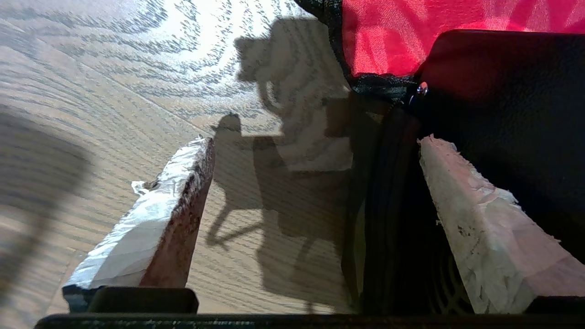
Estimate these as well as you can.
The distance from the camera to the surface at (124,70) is 17.4 centimetres.
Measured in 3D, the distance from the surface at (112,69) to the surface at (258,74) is 8.6 centimetres.
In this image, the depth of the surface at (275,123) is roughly 19.6 centimetres.
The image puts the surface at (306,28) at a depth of 17.6 centimetres.
